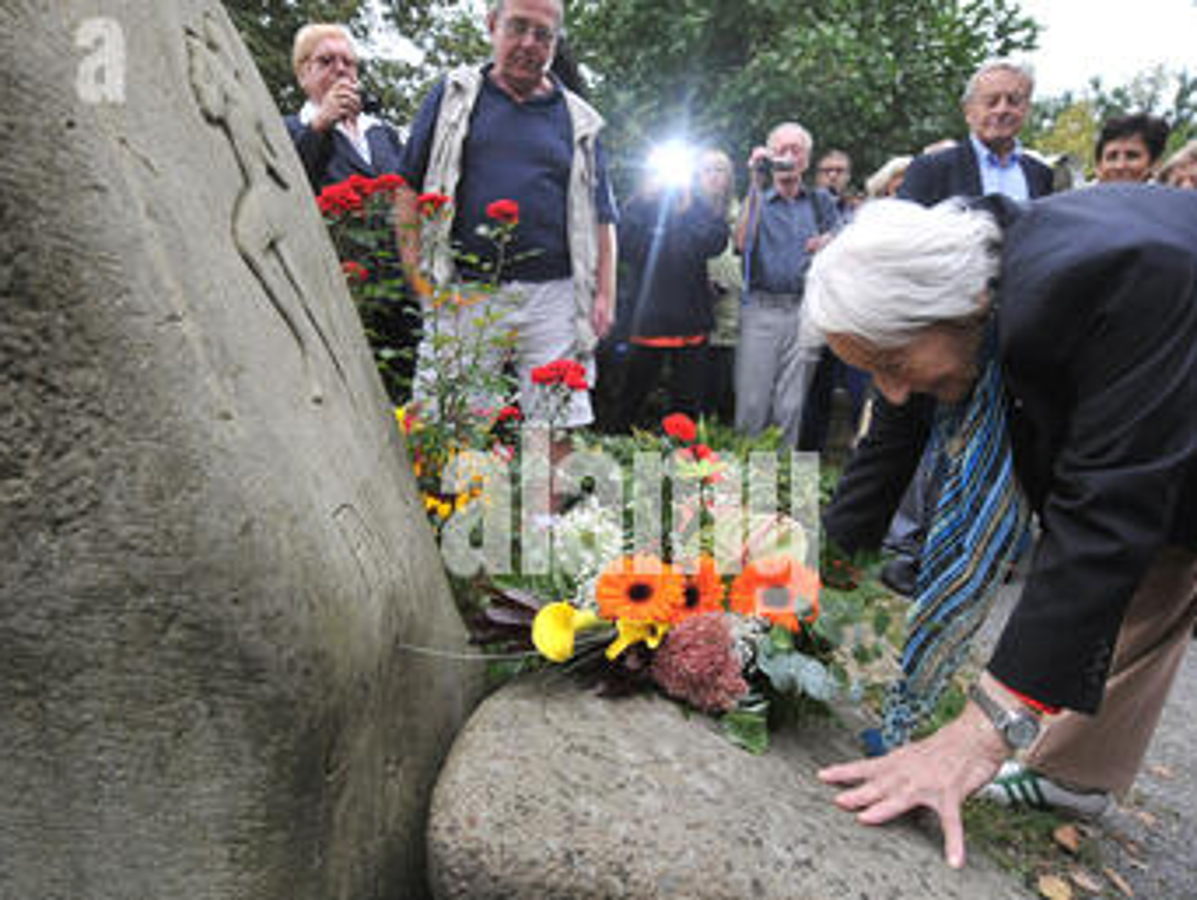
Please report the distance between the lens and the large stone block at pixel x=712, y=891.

111.1cm

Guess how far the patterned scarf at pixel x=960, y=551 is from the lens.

151.5cm

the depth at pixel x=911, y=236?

126.5cm

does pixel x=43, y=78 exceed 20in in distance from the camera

yes

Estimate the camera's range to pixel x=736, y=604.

151.2cm

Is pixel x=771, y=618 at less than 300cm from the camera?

yes

